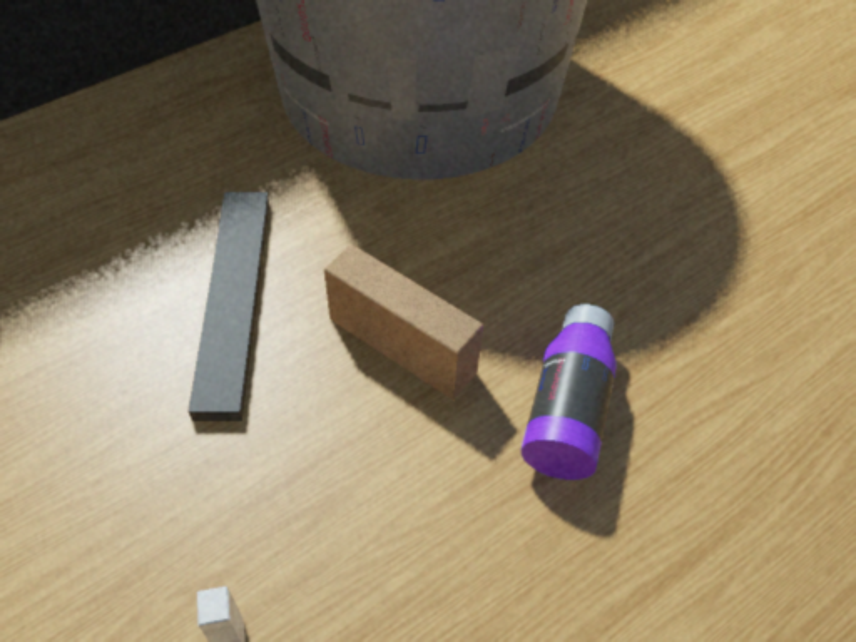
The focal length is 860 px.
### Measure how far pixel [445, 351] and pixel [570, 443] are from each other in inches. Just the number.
3.4

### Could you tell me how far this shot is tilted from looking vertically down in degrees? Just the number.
36

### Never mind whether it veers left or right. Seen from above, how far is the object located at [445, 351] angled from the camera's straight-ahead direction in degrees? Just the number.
54

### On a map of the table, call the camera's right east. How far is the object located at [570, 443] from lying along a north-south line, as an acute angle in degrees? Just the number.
15

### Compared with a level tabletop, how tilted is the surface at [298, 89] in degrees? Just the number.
85

